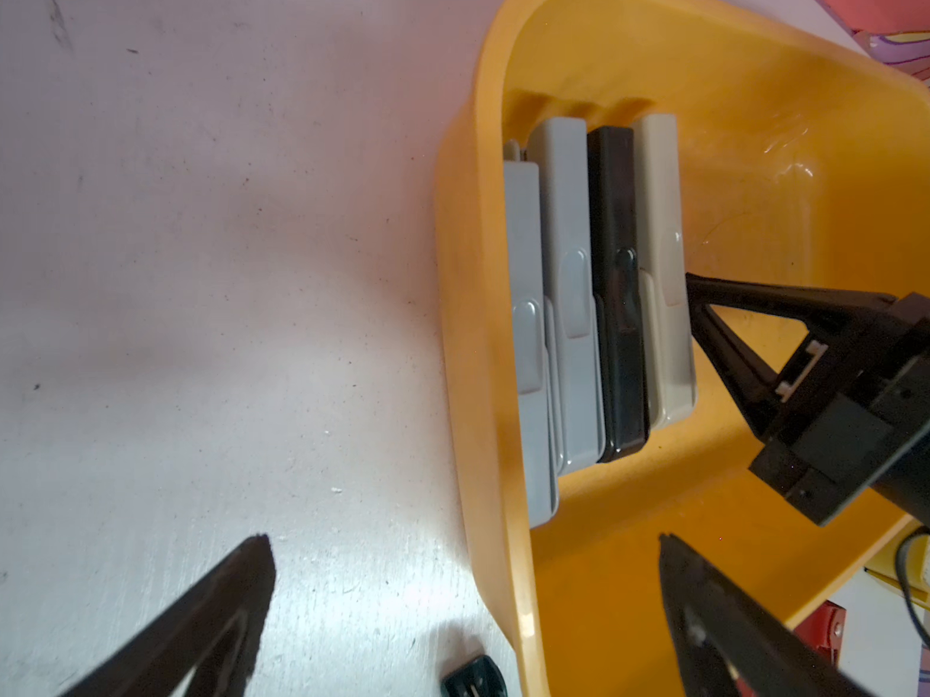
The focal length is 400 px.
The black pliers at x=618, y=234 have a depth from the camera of 17.1 centimeters.
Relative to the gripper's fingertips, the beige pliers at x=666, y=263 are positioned 9.7 centimeters right, 3.3 centimeters up and 11.6 centimeters forward.
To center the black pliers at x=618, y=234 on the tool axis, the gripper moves 6.9 centimeters right and 4.7 centimeters up.
